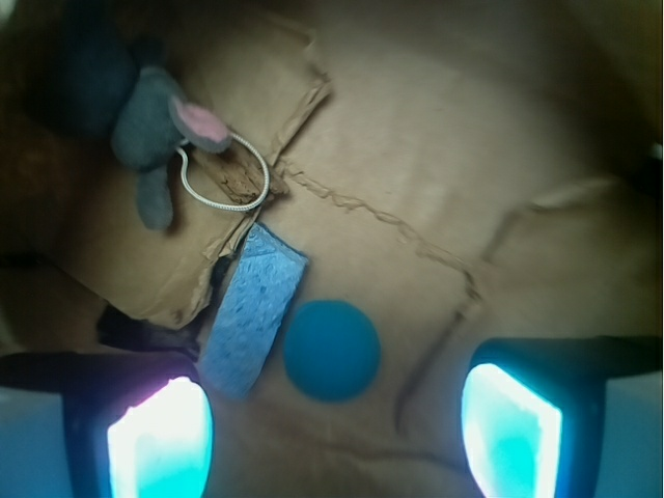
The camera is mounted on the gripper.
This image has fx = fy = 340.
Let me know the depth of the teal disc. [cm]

About 16.1 cm from the camera.

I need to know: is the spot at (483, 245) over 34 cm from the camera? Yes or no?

no

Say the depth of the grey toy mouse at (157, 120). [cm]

The depth is 12.2 cm.

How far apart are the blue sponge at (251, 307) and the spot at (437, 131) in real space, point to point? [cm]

It's about 11.2 cm.

